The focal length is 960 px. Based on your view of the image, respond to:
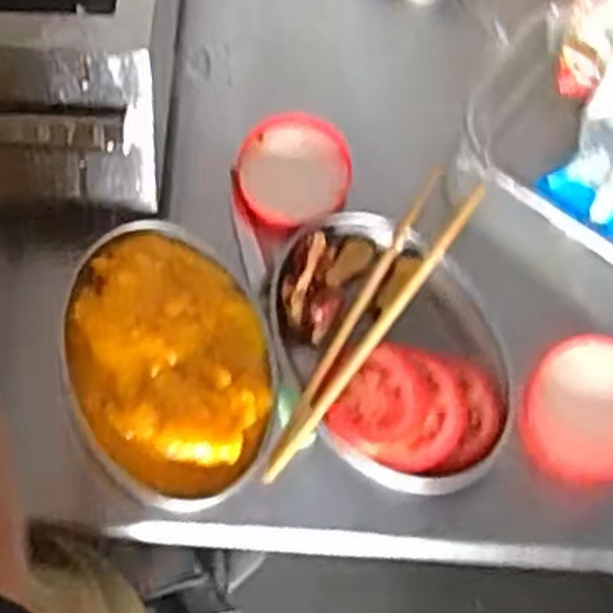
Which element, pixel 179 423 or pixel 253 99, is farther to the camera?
pixel 253 99

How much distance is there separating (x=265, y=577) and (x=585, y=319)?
2.715 ft

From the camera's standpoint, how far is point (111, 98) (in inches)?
22.27

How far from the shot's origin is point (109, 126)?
0.572 metres

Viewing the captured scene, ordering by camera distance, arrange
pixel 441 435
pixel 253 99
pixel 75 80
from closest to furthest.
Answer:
pixel 75 80
pixel 441 435
pixel 253 99

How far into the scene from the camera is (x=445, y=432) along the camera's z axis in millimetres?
625

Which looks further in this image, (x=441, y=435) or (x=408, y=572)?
(x=408, y=572)

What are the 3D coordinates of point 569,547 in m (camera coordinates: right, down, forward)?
(0.163, 0.147, 0.650)

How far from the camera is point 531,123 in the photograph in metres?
0.693

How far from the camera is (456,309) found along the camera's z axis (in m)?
0.661

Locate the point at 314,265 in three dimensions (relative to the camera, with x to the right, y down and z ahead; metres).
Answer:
(0.005, -0.029, 0.637)

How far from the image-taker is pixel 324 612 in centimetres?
141.1

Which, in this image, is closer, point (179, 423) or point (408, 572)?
point (179, 423)

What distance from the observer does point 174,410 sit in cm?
61.5

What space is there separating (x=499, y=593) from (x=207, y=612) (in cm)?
55.7

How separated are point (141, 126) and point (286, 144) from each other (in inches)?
5.04

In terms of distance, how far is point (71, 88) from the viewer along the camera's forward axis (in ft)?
1.854

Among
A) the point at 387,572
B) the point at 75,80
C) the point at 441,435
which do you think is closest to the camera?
the point at 75,80

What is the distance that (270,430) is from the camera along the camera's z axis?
0.623 m

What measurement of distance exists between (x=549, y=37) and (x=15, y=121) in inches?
14.85

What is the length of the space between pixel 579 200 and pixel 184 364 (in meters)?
0.288

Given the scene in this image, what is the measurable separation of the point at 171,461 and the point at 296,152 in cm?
22.9

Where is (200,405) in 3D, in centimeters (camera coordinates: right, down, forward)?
(-6.7, 6.0, 61.3)
